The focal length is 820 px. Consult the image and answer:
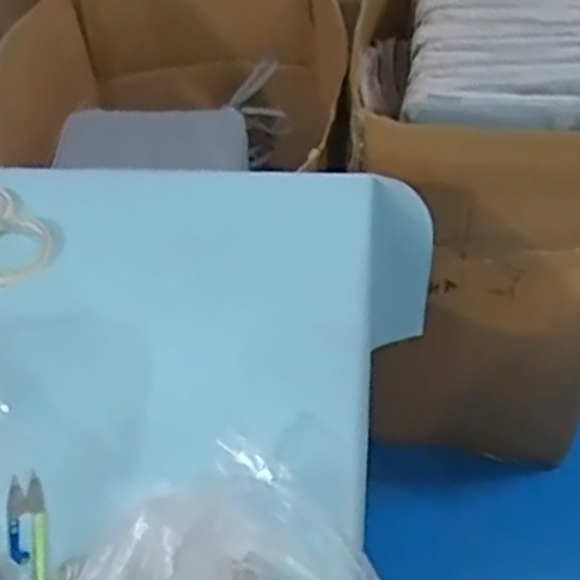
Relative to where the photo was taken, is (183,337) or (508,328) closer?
(183,337)

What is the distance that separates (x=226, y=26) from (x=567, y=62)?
2.341ft

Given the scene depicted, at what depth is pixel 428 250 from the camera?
3.446 feet

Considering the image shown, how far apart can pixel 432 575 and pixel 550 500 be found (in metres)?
0.248

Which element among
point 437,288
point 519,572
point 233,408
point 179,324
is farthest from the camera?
point 519,572

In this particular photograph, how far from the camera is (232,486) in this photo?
0.588m

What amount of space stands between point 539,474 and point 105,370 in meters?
1.031

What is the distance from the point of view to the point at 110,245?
2.691 ft

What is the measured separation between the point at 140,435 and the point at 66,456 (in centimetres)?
6.3

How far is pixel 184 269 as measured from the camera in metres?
0.780

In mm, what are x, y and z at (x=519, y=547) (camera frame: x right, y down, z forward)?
(390, 437, 1422)

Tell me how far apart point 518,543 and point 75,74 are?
118.9cm

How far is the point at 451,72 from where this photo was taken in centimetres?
119.7

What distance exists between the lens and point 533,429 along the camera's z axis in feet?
4.762

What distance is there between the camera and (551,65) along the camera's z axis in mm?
1186

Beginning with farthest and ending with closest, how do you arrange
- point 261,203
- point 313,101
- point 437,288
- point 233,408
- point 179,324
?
point 313,101 > point 437,288 > point 261,203 > point 179,324 > point 233,408

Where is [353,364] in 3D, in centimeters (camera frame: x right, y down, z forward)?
(5.5, 6.5, 72.2)

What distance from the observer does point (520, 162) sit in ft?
3.434

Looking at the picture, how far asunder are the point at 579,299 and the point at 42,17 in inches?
41.07

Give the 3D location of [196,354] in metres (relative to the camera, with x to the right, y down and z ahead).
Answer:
(-0.081, 0.056, 0.708)

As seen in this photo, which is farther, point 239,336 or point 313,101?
point 313,101

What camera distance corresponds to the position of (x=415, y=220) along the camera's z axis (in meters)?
1.008

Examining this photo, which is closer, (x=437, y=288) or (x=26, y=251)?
(x=26, y=251)
